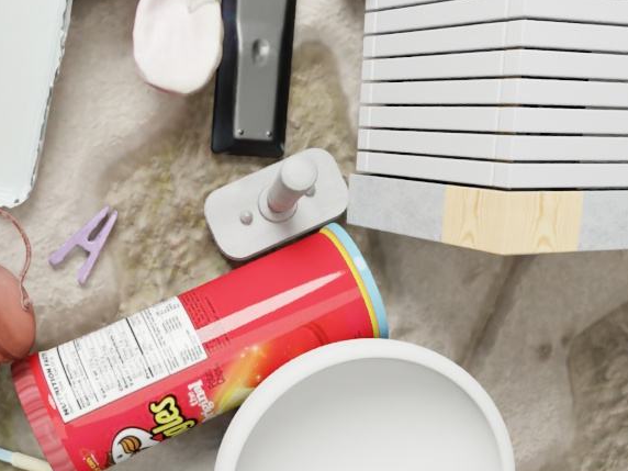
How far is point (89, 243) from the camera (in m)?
0.61
